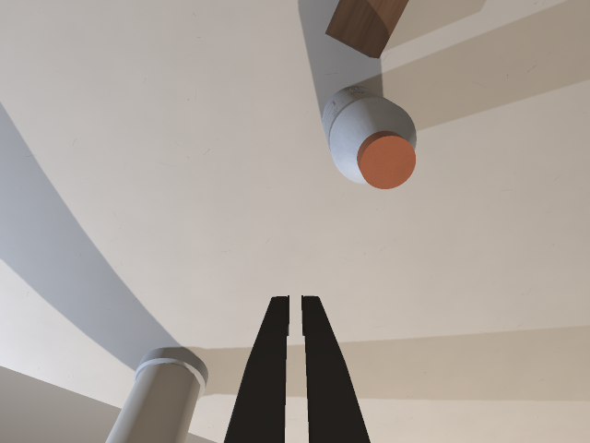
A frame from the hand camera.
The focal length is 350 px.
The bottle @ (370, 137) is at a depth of 19.1 centimeters.
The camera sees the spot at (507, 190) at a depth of 33.8 centimeters.
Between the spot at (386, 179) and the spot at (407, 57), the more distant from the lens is the spot at (407, 57).
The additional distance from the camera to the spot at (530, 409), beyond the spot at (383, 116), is 27.7 centimeters.
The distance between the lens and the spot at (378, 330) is 42.0 centimeters.
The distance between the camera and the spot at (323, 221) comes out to 35.5 centimeters.
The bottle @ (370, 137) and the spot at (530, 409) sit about 51.1 centimeters from each other.
